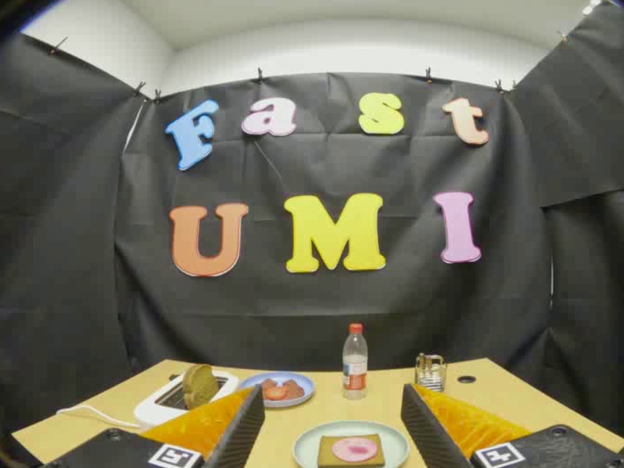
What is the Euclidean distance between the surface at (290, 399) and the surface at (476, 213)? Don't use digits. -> Ninety-eight centimetres
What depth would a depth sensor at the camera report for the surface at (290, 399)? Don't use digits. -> Sixty centimetres
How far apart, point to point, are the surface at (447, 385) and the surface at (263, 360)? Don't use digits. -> Sixty-five centimetres
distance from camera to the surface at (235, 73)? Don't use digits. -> One hundred nineteen centimetres
